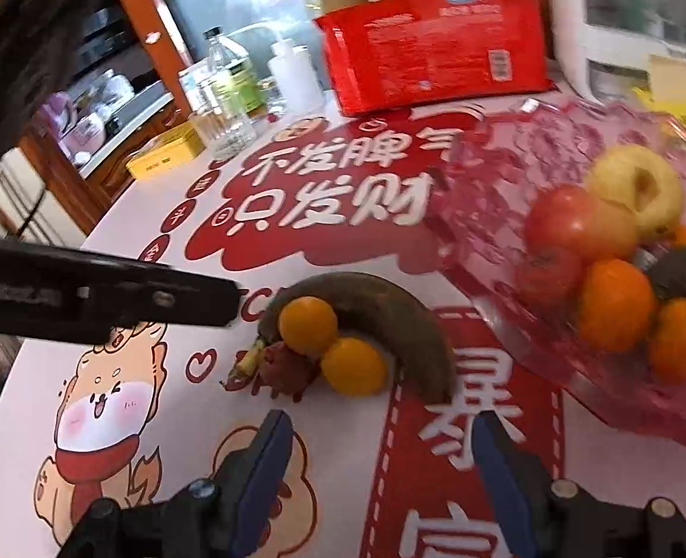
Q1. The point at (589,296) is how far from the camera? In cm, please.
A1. It's about 13.5 cm away.

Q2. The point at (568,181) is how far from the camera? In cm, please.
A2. It's about 22.8 cm away.

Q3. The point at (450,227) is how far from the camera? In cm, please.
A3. It's about 16.7 cm away.

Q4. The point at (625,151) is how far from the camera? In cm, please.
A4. It's about 17.1 cm away.

